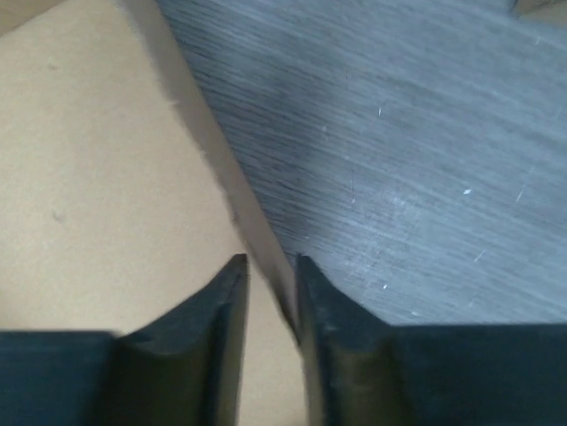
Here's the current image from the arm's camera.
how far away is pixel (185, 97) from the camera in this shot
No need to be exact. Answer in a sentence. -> The camera is 17 cm from pixel (185, 97).
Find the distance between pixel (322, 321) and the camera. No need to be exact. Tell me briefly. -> 8 cm from the camera.
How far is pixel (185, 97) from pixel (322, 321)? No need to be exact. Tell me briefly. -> 12 cm or so.
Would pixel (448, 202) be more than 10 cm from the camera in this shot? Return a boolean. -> True
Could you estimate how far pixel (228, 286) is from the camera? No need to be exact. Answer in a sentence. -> The depth is 11 cm.
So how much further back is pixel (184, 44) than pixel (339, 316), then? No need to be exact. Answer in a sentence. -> It's 7 cm deeper.
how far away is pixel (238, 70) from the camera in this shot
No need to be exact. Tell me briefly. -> 16 cm from the camera.
